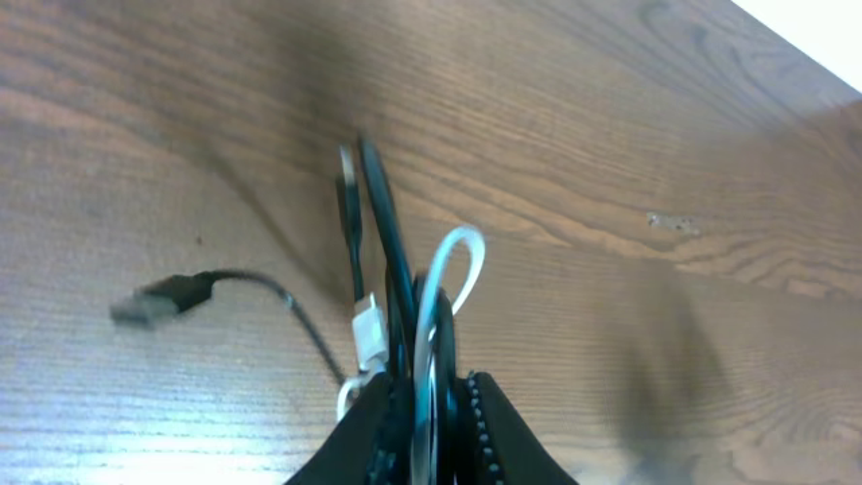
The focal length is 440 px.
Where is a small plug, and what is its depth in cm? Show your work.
Location: (169, 297)
Edges: (156, 283), (169, 317)
Size in pixels = √((169 - 156)² + (317 - 283)²) = 36 px
Real size ≈ 1.9 cm
Depth = focal length · real size / size in pixels = 440 · 1.9 / 36 = 23.2 cm
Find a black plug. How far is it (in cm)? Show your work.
Location: (345, 183)
Edges: (342, 147), (361, 298)
Size in pixels = √((361 - 342)² + (298 - 147)²) = 152 px
Real size ≈ 9.8 cm
Depth = focal length · real size / size in pixels = 440 · 9.8 / 152 = 28.4 cm
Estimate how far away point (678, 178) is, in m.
0.447
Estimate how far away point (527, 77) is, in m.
0.359
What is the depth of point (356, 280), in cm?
27.9
